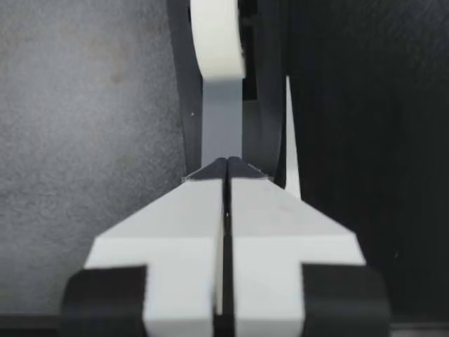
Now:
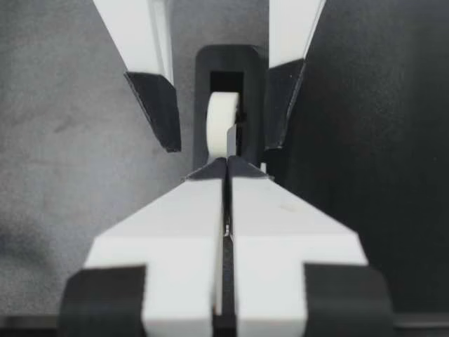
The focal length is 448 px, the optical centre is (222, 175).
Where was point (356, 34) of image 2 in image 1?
out of view
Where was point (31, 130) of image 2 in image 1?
out of view
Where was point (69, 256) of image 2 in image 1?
[16, 253]
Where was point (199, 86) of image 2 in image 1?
out of view
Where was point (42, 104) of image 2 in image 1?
out of view
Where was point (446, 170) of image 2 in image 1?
out of view
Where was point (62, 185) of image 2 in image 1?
out of view
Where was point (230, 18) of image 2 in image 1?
out of view
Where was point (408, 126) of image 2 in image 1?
out of view
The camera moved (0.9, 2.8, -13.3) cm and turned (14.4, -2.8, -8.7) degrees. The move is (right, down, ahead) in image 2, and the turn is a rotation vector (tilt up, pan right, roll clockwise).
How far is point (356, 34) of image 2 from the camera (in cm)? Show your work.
Same point in image 1: out of view, so can't triangulate
Depth ≈ 38.7 cm
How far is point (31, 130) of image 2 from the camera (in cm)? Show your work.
Same point in image 1: out of view, so can't triangulate
Depth ≈ 43.7 cm
